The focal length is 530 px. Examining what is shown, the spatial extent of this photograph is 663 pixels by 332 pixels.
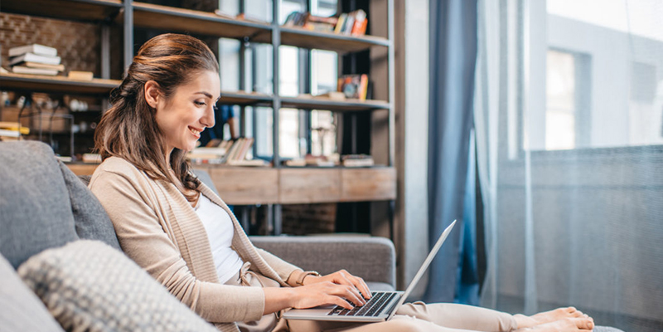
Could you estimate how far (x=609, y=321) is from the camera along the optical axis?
242 centimetres

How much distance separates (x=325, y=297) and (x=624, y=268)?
5.89ft

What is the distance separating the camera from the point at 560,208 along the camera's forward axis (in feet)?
8.73

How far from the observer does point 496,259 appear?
114 inches

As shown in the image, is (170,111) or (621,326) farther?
(621,326)

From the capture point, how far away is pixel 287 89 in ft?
17.8

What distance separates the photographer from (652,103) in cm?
227

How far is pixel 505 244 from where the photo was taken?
2896 millimetres

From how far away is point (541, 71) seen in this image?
2.78 meters

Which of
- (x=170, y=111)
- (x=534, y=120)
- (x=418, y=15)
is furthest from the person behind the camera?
(x=418, y=15)

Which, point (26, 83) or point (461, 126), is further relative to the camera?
point (461, 126)

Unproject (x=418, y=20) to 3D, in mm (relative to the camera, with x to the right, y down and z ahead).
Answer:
(556, -926, 3361)

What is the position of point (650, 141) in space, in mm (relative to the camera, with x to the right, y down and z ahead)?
(1375, -106, 2279)

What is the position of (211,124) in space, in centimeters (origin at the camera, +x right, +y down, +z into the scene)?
(-32, -11, 141)

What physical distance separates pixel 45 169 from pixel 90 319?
0.37m

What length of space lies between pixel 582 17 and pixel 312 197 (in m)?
1.65

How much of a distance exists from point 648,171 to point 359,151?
176 centimetres

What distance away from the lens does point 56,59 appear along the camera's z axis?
247 cm

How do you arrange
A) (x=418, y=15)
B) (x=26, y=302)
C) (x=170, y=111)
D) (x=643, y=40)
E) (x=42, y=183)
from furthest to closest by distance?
1. (x=418, y=15)
2. (x=643, y=40)
3. (x=170, y=111)
4. (x=42, y=183)
5. (x=26, y=302)

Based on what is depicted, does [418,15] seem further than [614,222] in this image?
Yes

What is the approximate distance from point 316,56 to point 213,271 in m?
4.19

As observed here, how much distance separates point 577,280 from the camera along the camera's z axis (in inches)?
101

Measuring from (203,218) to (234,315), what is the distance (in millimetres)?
298
